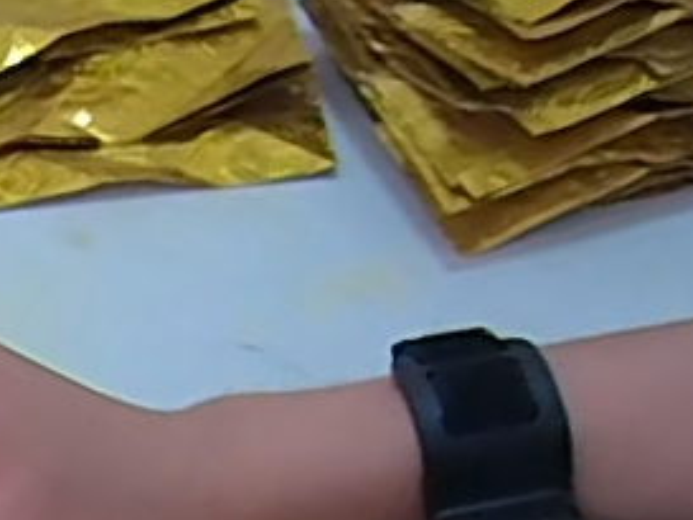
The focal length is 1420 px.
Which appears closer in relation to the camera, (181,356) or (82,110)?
(181,356)

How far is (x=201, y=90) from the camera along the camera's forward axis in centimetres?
54.3

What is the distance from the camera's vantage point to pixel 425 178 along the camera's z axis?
462mm

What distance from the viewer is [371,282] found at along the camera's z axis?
0.454 m

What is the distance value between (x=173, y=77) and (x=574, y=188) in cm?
16.6

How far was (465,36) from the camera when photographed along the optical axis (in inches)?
18.47

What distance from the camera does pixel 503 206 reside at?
46.0 centimetres

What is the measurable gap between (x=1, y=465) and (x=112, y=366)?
14.5 cm

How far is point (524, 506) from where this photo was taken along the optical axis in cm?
33.0

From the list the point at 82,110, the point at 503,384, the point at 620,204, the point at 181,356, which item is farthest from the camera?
the point at 82,110

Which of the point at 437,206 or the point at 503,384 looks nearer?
the point at 503,384

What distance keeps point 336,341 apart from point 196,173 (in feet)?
0.333

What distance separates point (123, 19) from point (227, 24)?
0.041 meters

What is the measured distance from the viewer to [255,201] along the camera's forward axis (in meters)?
0.486

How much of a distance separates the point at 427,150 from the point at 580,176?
0.161 feet

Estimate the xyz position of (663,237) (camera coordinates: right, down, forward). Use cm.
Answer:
(10.4, -0.7, 47.8)

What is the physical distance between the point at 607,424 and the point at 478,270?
0.125 m

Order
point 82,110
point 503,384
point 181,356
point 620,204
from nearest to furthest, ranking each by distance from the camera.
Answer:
point 503,384, point 181,356, point 620,204, point 82,110

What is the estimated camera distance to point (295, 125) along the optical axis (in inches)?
20.25

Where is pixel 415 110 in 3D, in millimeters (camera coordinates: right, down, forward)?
(22, -49, 474)

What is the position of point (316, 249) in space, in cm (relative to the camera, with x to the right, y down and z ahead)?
(-1.0, -0.3, 46.5)

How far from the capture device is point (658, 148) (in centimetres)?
47.1

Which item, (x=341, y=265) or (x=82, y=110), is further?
(x=82, y=110)
